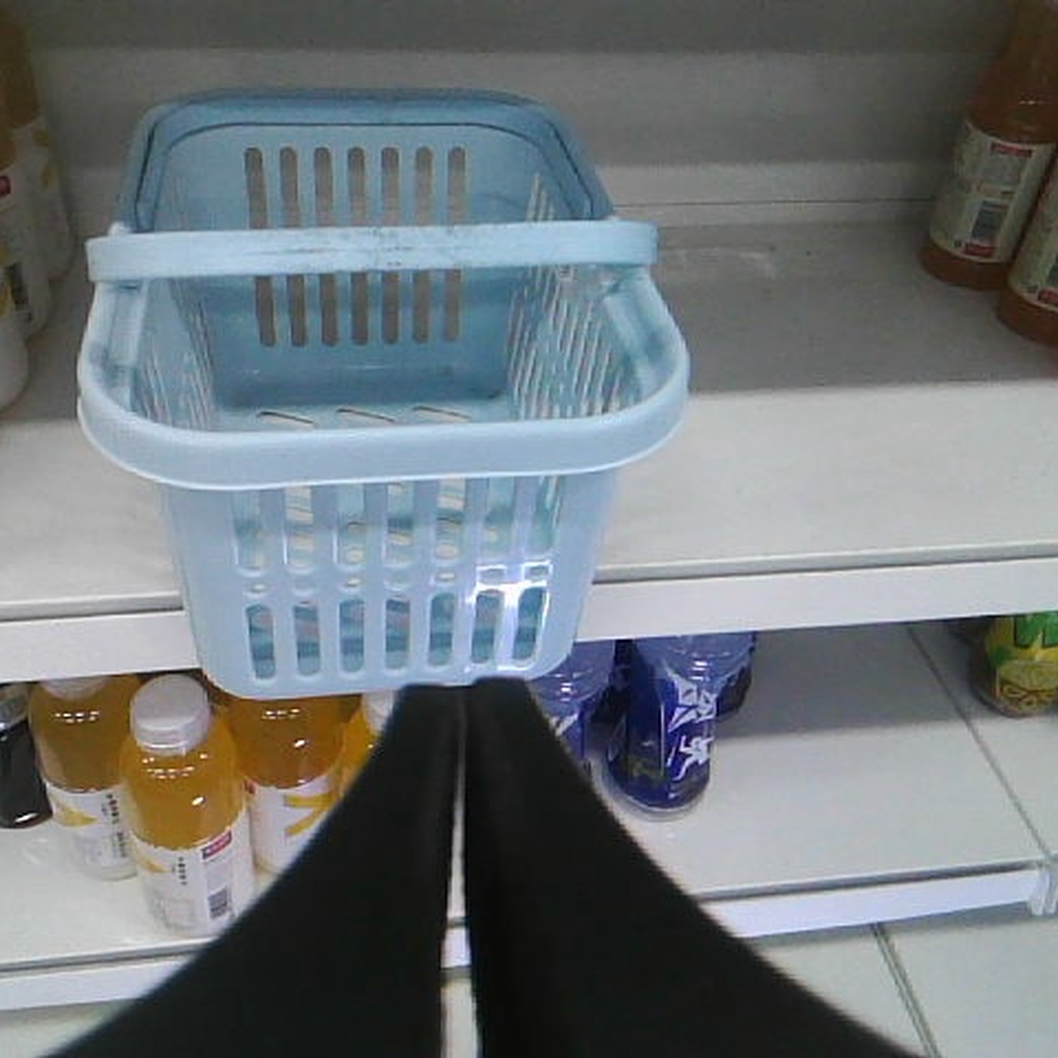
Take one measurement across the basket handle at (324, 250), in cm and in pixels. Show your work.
Physical size ≈ 16.7 cm
Edge pixels: (89, 254), (655, 246)
Apparent size = √((655 − 89)² + (254 − 246)²) = 566 px
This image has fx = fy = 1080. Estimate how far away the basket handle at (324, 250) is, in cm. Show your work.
Depth = focal length × physical size ÷ apparent size = 1080 × 16.7 ÷ 566 = 31.9 cm
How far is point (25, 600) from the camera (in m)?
0.464
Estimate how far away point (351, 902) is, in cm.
7.4
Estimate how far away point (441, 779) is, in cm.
9.3
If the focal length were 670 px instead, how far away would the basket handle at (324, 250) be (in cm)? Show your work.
Depth = focal length × physical size ÷ apparent size = 670 × 16.7 ÷ 566 = 19.8 cm
